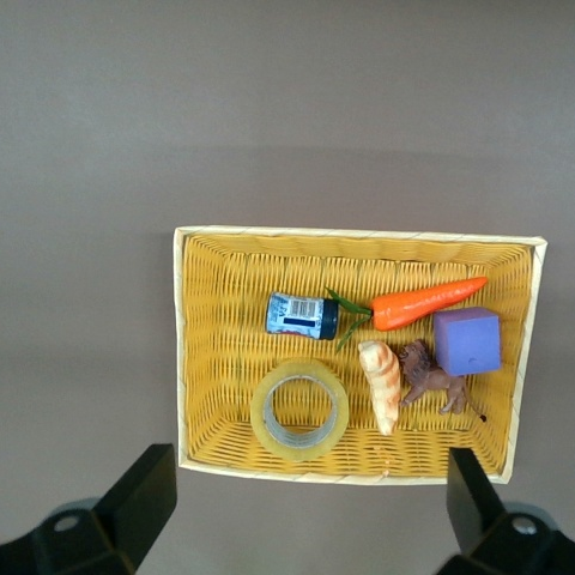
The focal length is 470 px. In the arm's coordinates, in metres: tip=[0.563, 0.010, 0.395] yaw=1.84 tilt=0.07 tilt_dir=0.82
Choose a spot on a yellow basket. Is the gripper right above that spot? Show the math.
Yellow basket: pixel (228, 268)
Going straight down, the gripper lands at: (322, 283)
Gap right in the picture: about -0.109 m
Gap up in the picture: about 0.019 m
Picture right, in the arm's axes = (cos(yaw), sin(yaw)) = (cos(1.84), sin(1.84)) = (-0.266, 0.964)
Picture up, in the arm's axes = (-sin(yaw), cos(yaw)) = (-0.964, -0.266)
Move = gap right * picture right + gap up * picture up = -0.109 * (-0.266, 0.964) + 0.019 * (-0.964, -0.266) = (0.011, -0.110) m
Target = tip + move = (0.563, 0.010) + (0.011, -0.110) = (0.574, -0.100) m
Distance to move = sqrt(0.011^2 + (-0.110)^2) = 0.111 m
Lined up (within 0.02 m)? 0.111 >= 0.02, so no
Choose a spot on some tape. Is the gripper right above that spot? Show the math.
Tape: pixel (278, 440)
Going straight down, the gripper lands at: (322, 283)
Gap right in the picture: about -0.054 m
Gap up in the picture: about -0.169 m
Picture right, in the arm's axes = (cos(yaw), sin(yaw)) = (cos(1.84), sin(1.84)) = (-0.266, 0.964)
Picture up, in the arm's axes = (-sin(yaw), cos(yaw)) = (-0.964, -0.266)
Move = gap right * picture right + gap up * picture up = -0.054 * (-0.266, 0.964) + (-0.169) * (-0.964, -0.266) = (0.177, -0.007) m
Target = tip + move = (0.563, 0.010) + (0.177, -0.007) = (0.740, 0.003) m
Distance to move = sqrt(0.177^2 + (-0.007)^2) = 0.177 m
Lined up (within 0.02 m)? 0.177 >= 0.02, so no
